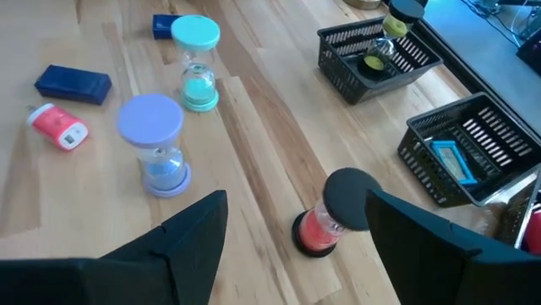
Is it correct to say that the lavender timer sits nearer to the camera than the dark blue block @ (64, 83)?
Yes.
What sign is the lavender timer's horizontal offset from centre if rightward counts as positive, positive or negative?
Negative.
For someone facing the lens head-on, which arm, left or right, would have to reach across their body to touch the lavender timer?
Left.
If the robot finishes with the dark blue block @ (64, 83) and moves on to the teal-capped hourglass, is its sideways motion in the image to the left or right?
Right.
Which direction, left or right, do you sweep the teal-capped hourglass to get it closer to the gripper, as the camera sees it?
Right.
If the photo were mistakenly rotated 180 degrees and then flipped top-to-bottom, which side of centre would the dark blue block @ (64, 83) be on, right or left?
Right.
